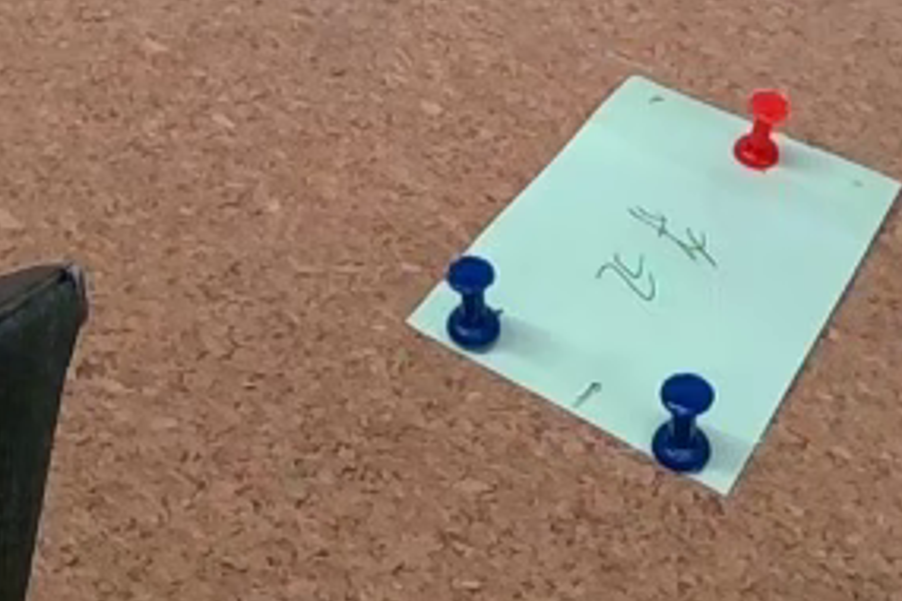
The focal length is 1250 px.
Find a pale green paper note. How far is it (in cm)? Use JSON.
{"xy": [656, 260], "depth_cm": 18.9}
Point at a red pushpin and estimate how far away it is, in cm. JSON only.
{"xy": [767, 109], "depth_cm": 20.1}
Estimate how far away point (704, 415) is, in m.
0.168
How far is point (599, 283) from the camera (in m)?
0.185
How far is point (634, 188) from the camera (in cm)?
20.1
